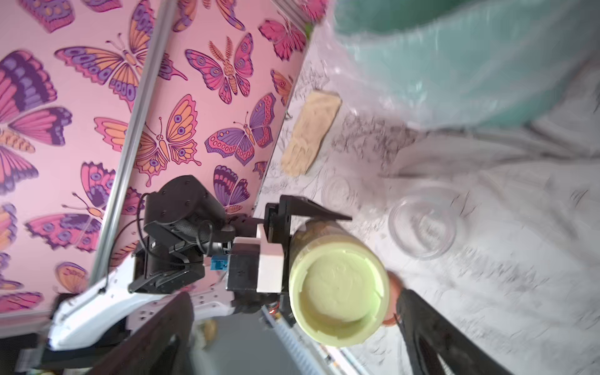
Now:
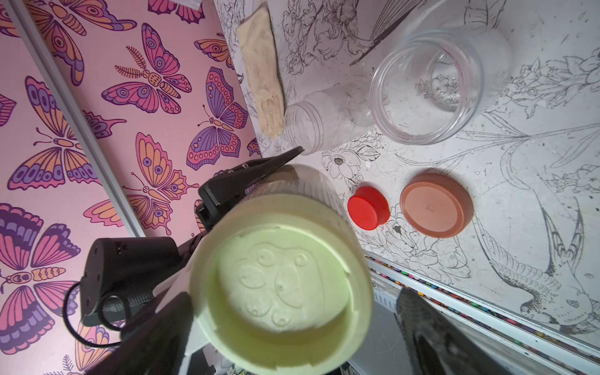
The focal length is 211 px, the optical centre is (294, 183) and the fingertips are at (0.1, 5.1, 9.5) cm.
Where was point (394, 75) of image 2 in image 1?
[407, 204]
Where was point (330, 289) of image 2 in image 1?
[362, 302]
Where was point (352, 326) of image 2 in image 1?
[368, 325]
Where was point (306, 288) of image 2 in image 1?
[351, 296]
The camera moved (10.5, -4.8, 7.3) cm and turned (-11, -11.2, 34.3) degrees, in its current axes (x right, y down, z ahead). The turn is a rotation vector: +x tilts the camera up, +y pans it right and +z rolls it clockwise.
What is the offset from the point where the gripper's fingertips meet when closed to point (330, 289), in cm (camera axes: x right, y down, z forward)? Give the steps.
Match in image 1: (362, 302)
Lens distortion: small
With the camera's turn undone = (362, 302) rotated by (11, 11.2, -34.3) degrees = (451, 194)
Parallax in x = 451 − 330 = 121 px
Pixels from centre = 451 − 294 = 157 px
Depth = (focal length × move right − pixels from centre × move ahead) ÷ parallax = (211 × 10.5 − 157 × 7.3) ÷ 121 = (2215.5 − 1146.1) ÷ 121 = 1069.4 ÷ 121 = 8.8 cm
Right of the camera ≈ 1.5 cm
Down from the camera ≈ 4.1 cm
Offset = (right, down, depth) − fingertips = (1.5, 4.1, 8.8) − (0.1, 5.1, 9.5) = (1.4, -1.0, -0.7) cm
Between the fingers? maybe
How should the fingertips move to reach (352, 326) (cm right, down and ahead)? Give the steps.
Match in image 1: (368, 325)
Lens distortion: small
With the camera's turn undone = (368, 325) rotated by (11, 11.2, -34.3) degrees = (469, 210)
Parallax in x = 469 − 352 = 117 px
Pixels from centre = 469 − 294 = 175 px
Depth = (focal length × move right − pixels from centre × move ahead) ÷ parallax = (211 × 10.5 − 175 × 7.3) ÷ 117 = (2215.5 − 1277.5) ÷ 117 = 938 ÷ 117 = 8.0 cm
Right of the camera ≈ 2.2 cm
Down from the camera ≈ 5.1 cm
Offset = (right, down, depth) − fingertips = (2.2, 5.1, 8.0) − (0.1, 5.1, 9.5) = (2.1, 0.0, -1.5) cm
Between the fingers? maybe
